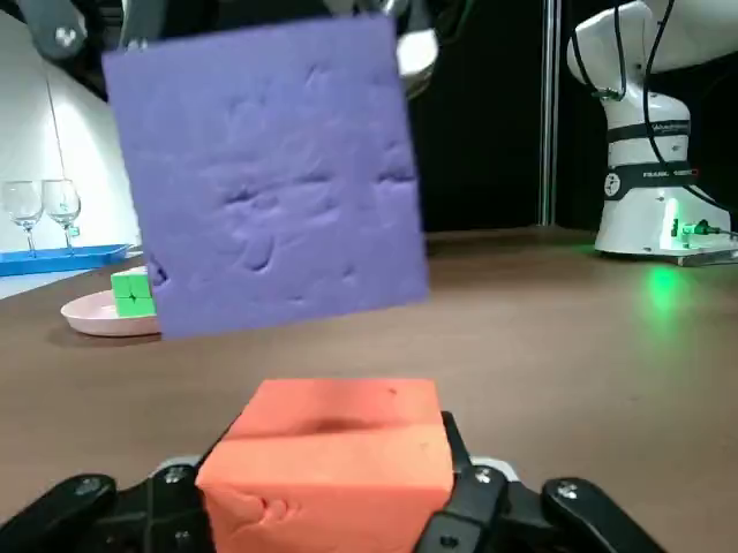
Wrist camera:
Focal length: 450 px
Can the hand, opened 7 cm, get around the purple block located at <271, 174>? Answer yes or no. Yes
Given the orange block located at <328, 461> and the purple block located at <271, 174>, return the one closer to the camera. The purple block is in front.
